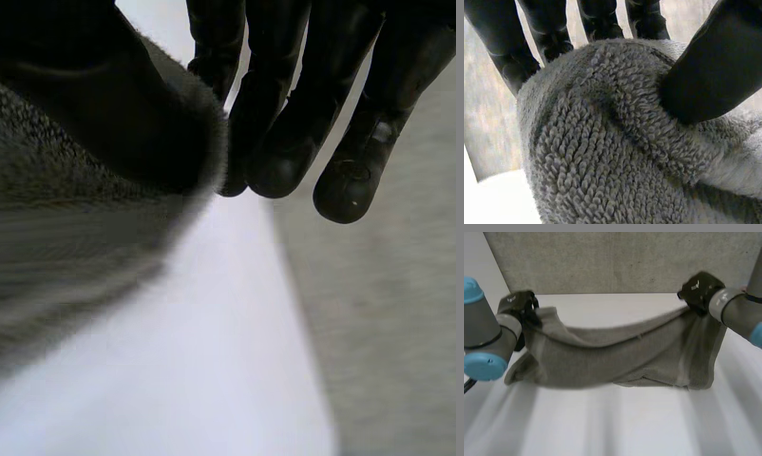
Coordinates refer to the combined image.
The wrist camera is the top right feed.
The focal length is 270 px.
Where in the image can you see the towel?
(618, 194)

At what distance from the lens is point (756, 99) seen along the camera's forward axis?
0.620 m

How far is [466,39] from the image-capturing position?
584mm

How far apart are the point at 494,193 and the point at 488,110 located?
0.181 m

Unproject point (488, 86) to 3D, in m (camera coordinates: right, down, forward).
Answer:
(-0.263, -0.052, 0.600)

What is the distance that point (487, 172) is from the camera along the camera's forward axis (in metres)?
0.630

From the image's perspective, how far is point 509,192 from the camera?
52.7 cm

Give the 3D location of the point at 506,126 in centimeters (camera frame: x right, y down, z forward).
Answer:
(-23.2, 3.3, 61.5)

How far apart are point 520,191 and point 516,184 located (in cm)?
4.6

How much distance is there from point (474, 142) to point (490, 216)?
221mm

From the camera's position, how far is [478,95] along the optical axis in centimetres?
60.2

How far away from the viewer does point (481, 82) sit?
1.963 ft

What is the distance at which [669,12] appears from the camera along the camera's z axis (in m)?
0.583

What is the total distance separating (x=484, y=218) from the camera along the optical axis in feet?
1.480

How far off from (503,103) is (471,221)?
0.254 m
